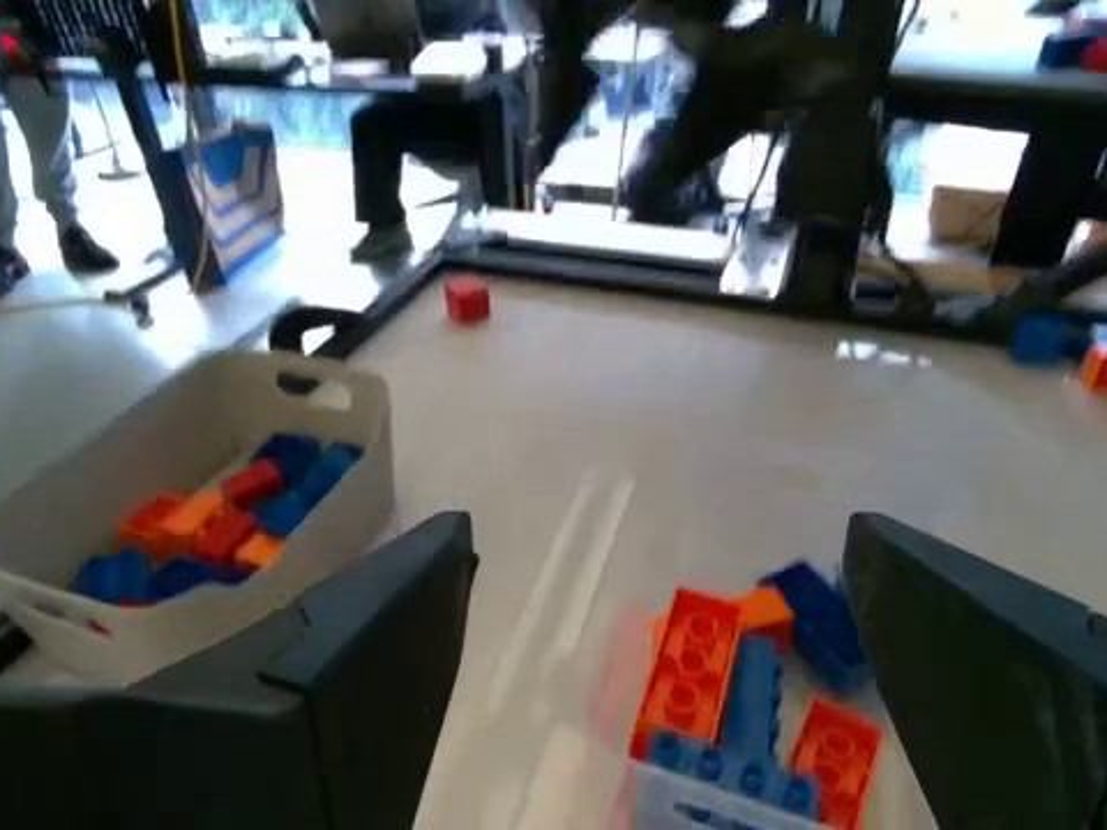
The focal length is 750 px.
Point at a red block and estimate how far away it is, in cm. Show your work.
Position in the image: (252, 485)
Edges: (224, 495), (279, 472)
Apparent span = sqrt((279 - 224)^2 + (495 - 472)^2) = 60 px
Real span: about 3.3 cm
Depth = focal length * real span / apparent span = 750 * 3.3 / 60 = 41.2 cm
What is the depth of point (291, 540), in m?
0.367
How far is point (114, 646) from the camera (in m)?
0.326
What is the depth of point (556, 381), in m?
0.589
